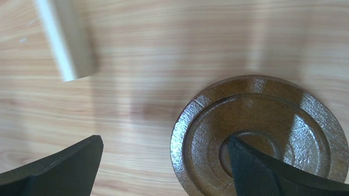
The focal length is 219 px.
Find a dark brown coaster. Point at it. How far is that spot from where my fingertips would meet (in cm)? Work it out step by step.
Where the fingertips would meet: at (162, 140), depth ≈ 14.9 cm
Dark brown coaster: at (262, 107), depth ≈ 13.1 cm
Ahead = object depth - fingertip depth = 13.1 - 14.9 = -1.8 cm
Right of the fingertips ≈ 6.1 cm
Down from the fingertips ≈ -2.2 cm
Distance = √(ahead² + right² + down²) = √((-1.8)² + 6.1² + (-2.2)²) = 6.7 cm
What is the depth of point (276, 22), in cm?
12.3
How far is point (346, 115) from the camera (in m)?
0.126
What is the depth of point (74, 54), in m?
0.154
